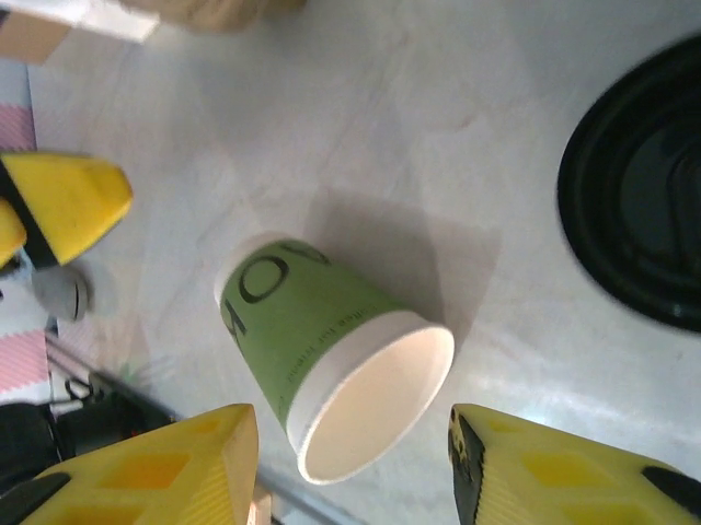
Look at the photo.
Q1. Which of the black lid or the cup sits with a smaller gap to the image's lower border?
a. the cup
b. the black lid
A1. a

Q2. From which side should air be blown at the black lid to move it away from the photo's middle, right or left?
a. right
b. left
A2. b

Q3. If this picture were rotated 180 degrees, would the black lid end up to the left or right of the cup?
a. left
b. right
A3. a

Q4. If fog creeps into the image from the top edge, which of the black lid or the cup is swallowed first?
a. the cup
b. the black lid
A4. b

